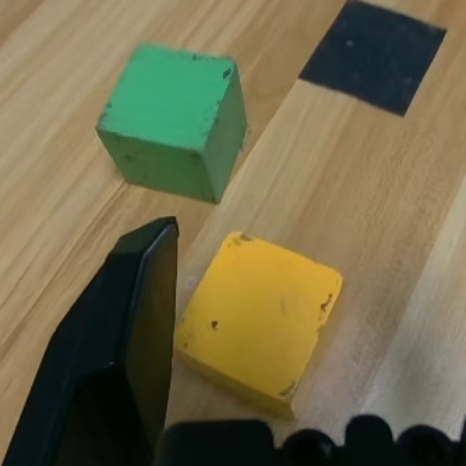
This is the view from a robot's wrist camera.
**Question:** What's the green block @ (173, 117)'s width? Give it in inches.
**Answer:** Around 2.1 inches

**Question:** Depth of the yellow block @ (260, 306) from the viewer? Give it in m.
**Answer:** Around 0.160 metres

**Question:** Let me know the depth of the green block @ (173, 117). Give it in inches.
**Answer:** Around 7.5 inches

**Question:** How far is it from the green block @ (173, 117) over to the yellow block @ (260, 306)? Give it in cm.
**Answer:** Around 7.3 centimetres

